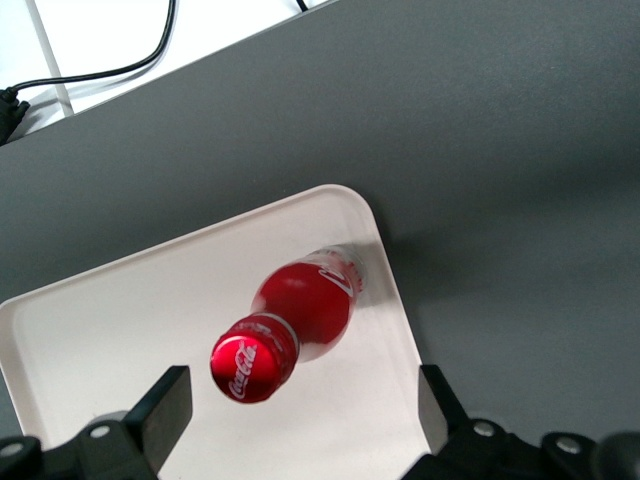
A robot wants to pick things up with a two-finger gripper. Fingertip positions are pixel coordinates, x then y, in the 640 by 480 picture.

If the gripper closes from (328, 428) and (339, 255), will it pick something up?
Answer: No

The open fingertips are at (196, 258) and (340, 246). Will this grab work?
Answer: No

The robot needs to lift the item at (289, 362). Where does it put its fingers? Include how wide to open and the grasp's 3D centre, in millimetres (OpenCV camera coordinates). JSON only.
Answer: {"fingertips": [[228, 296], [317, 380]], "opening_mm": 49, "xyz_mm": [-21, 39, 155]}

